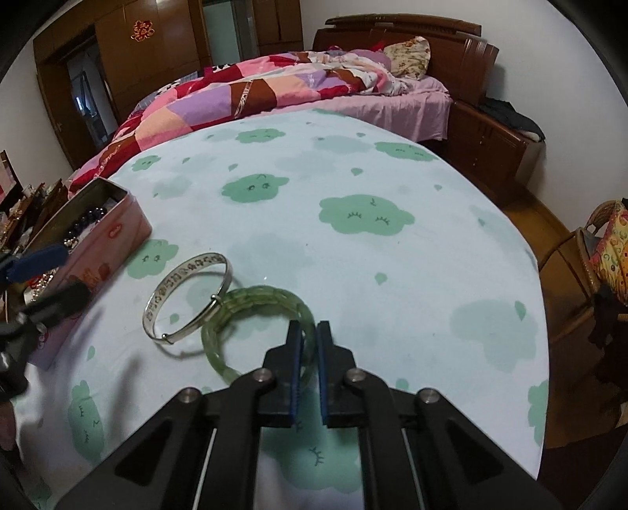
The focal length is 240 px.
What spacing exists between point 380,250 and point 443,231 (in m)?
0.05

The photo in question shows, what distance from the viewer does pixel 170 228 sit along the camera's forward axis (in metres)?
0.19

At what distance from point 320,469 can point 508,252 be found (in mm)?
186

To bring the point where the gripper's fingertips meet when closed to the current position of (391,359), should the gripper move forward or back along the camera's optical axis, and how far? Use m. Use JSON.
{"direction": "back", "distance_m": 0.019}

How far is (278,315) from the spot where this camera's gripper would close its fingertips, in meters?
0.02

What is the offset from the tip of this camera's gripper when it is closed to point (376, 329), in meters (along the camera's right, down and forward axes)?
(0.036, -0.004, -0.008)

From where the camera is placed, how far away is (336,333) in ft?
0.41

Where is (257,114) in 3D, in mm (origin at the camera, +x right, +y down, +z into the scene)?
(-187, -588, 774)

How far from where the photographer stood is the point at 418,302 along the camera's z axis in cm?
12.6

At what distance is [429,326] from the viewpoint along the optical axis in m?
0.12

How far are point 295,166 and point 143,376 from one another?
8.64 inches

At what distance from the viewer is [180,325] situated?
136mm

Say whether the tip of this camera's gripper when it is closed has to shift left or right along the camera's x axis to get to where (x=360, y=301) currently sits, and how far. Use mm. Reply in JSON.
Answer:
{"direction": "right", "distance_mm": 29}

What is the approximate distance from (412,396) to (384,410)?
0.02m

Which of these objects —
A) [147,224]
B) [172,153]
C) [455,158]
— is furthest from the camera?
[455,158]

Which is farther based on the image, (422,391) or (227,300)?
(227,300)

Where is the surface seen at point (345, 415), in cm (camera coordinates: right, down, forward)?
(1.2, 4.7, 6.5)

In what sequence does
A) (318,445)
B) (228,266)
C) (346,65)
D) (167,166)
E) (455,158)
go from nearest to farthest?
1. (318,445)
2. (228,266)
3. (167,166)
4. (346,65)
5. (455,158)

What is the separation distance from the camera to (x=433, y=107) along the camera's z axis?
954 mm

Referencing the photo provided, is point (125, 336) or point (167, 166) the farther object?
point (167, 166)

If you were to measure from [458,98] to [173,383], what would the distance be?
1.69m

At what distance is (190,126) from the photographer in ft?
2.24

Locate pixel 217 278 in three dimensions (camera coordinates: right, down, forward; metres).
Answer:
(-0.061, 0.007, 0.155)

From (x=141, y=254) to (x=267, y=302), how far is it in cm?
13.9

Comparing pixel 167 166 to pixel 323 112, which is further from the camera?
pixel 323 112

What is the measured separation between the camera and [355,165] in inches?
8.42

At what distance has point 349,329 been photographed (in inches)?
4.87
